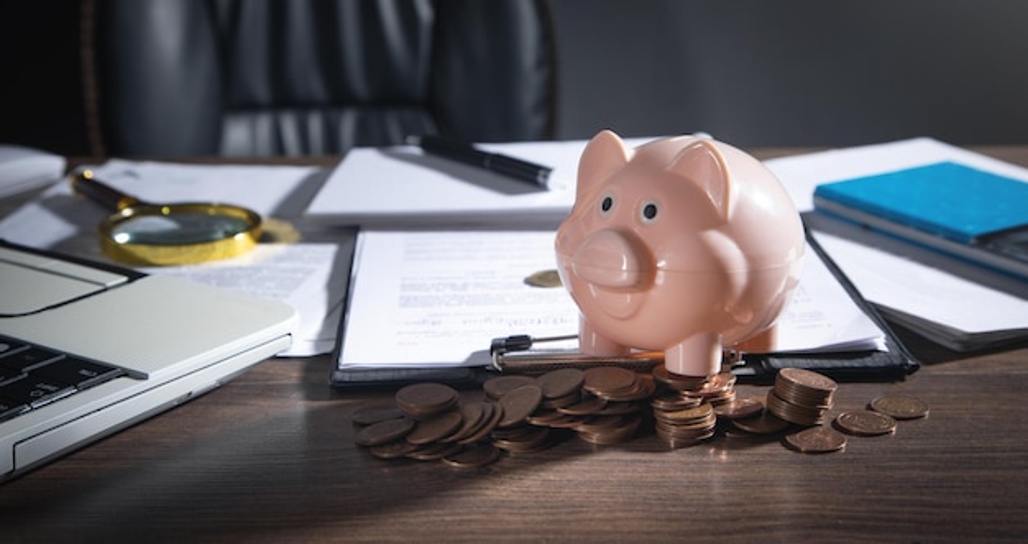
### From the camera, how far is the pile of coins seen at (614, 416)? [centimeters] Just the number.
65.2

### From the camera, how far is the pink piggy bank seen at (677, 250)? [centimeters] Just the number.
63.3

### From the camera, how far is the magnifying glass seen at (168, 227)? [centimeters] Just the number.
86.8

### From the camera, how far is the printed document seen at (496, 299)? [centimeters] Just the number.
75.9

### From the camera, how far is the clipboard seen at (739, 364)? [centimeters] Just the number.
69.3

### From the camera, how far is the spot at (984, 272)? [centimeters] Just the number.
81.1

